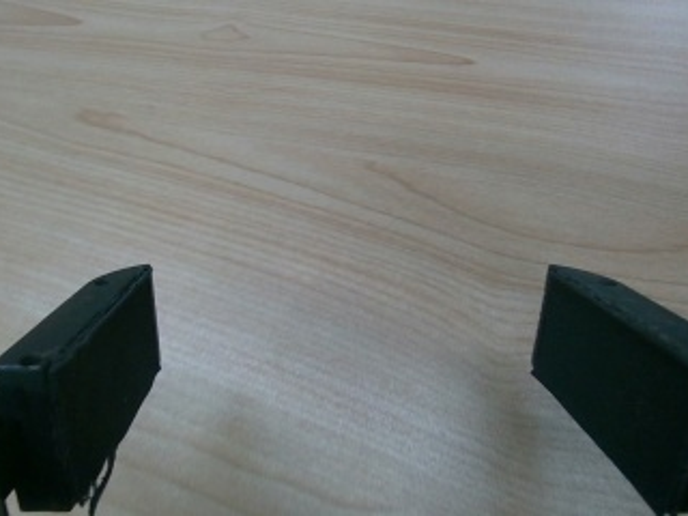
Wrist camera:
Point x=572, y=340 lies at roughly 87 millimetres from the camera.
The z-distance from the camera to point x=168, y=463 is 113 millimetres.
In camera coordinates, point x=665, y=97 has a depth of 166 millimetres.
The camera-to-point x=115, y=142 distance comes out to 168 millimetres.
